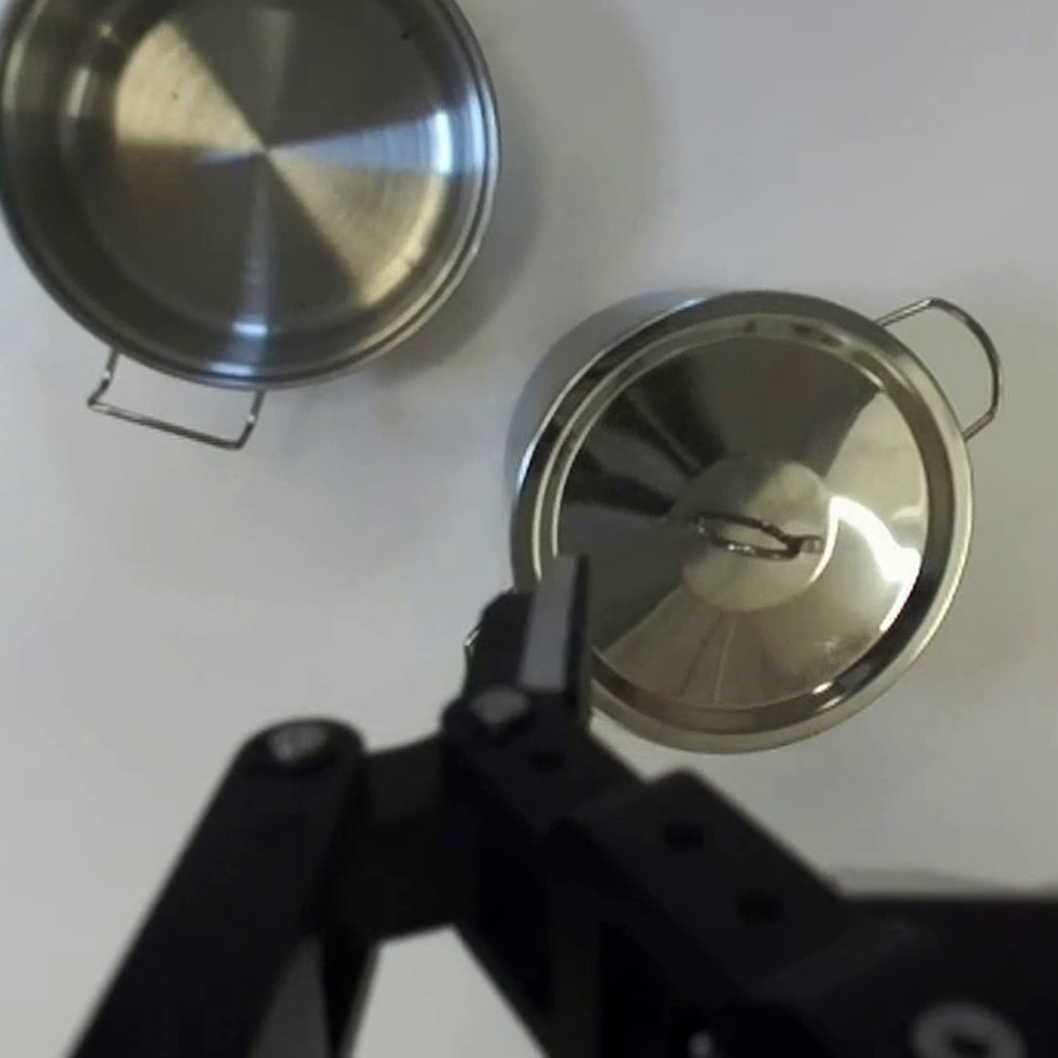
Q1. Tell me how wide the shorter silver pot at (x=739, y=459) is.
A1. Roughly 3.8 inches.

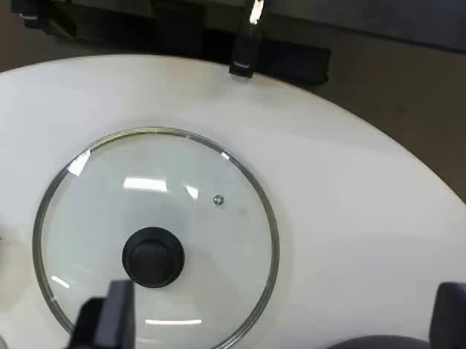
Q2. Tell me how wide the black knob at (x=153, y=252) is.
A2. Roughly 2.3 inches.

